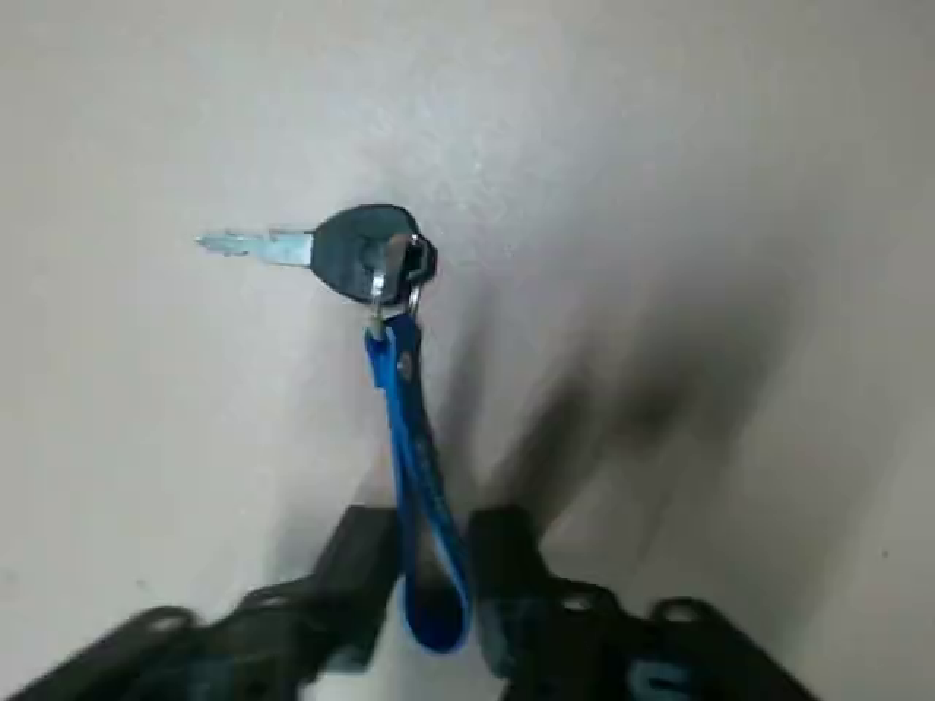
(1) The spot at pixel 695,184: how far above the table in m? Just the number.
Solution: 0.00
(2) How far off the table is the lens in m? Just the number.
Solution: 0.16
